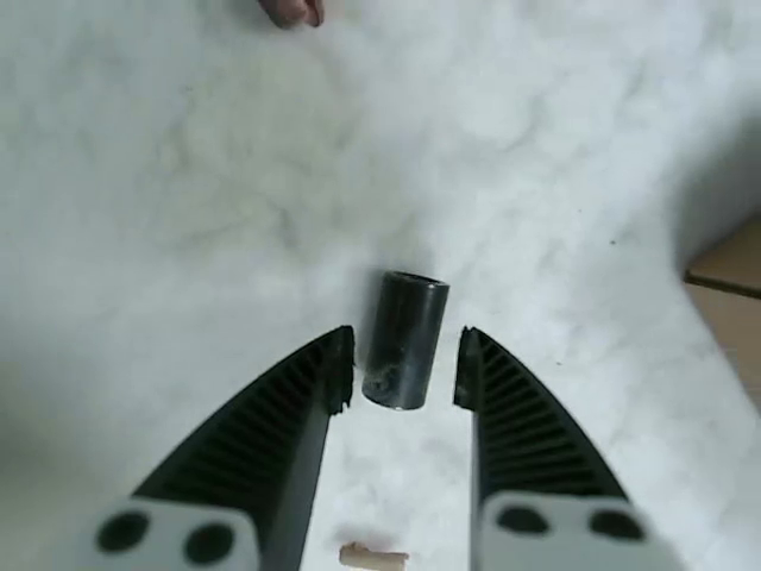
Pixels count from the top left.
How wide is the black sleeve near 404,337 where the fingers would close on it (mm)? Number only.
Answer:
17
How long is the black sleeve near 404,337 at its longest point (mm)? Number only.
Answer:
35
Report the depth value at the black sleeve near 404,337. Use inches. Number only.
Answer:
5.3
